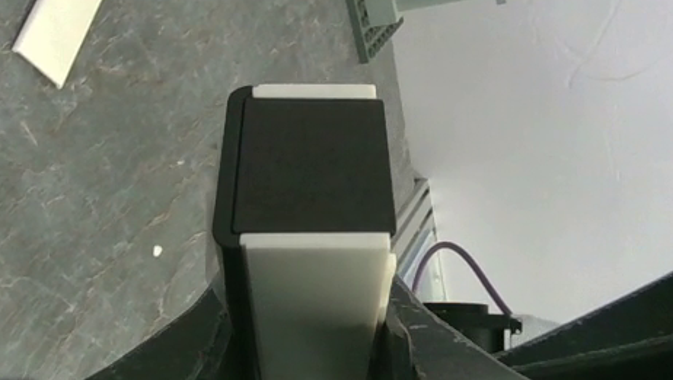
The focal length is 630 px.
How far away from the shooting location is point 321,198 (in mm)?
81

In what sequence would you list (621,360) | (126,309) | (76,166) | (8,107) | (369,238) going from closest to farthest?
1. (369,238)
2. (621,360)
3. (8,107)
4. (76,166)
5. (126,309)

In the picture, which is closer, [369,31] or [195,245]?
[195,245]

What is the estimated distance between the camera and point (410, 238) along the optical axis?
2.500 ft

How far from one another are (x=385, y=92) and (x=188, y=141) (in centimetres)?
36.8

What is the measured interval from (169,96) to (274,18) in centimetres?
14.8

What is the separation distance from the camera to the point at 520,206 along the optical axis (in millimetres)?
795

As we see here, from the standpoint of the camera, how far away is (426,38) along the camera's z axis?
75.2 centimetres

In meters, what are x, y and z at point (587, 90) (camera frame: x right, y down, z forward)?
(0.282, -0.112, 0.713)

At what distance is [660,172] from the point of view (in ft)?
2.365

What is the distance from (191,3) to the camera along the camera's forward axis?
0.384m

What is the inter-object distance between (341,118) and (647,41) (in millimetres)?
689

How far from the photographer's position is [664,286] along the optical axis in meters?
0.168

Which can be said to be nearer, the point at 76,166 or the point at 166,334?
the point at 166,334

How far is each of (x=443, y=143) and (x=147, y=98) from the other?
51.1cm

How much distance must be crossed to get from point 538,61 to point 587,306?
326 millimetres

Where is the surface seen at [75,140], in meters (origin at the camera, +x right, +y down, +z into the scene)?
(-0.126, -0.024, 0.297)

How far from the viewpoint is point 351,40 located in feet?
2.032

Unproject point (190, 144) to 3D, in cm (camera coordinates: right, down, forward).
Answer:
(-9.0, -2.8, 38.0)

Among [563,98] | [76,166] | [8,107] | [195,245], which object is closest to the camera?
[8,107]

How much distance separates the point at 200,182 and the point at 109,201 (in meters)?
0.077

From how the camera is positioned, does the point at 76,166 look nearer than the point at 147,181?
Yes

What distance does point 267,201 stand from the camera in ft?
0.264
